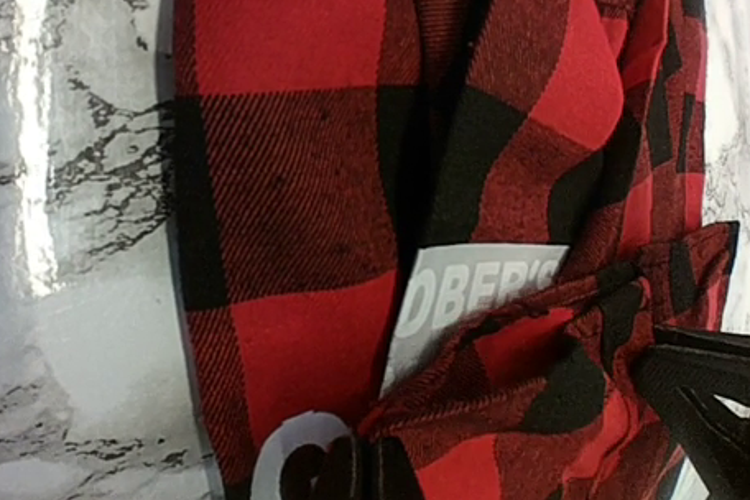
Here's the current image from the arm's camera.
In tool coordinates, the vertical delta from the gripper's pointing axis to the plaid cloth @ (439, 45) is 6.4 cm up.
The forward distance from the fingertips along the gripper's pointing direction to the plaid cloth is 5.1 cm.
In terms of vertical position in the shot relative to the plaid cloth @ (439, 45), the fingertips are further down.
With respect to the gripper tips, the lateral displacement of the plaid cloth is 1.5 cm to the right.
